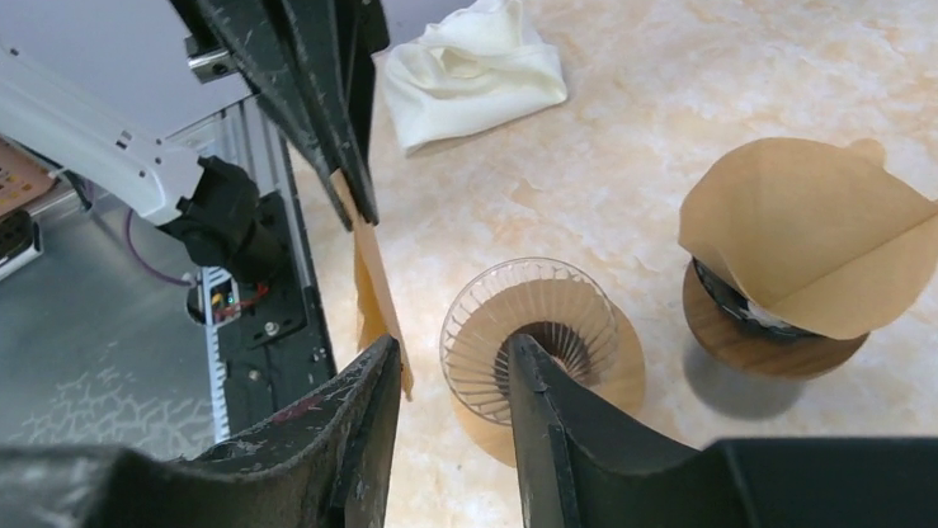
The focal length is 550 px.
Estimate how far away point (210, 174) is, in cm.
50.8
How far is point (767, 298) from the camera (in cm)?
32.2
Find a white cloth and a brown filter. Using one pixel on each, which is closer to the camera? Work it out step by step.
White cloth: pixel (472, 75), depth: about 61.9 cm
Brown filter: pixel (812, 230), depth: about 28.6 cm
Depths: 28.6 < 61.9
Answer: brown filter
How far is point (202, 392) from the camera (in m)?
0.567
